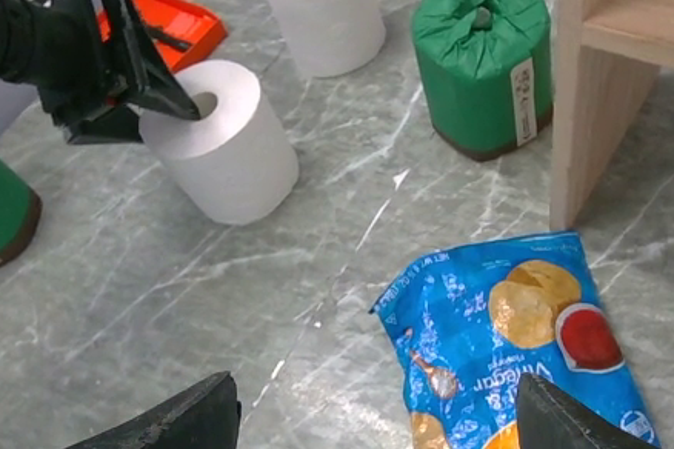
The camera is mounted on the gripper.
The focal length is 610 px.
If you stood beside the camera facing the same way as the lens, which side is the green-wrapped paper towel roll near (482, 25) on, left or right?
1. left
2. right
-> 2
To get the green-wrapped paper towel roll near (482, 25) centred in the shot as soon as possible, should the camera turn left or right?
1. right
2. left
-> 1
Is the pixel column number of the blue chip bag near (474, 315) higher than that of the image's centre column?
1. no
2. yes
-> 2
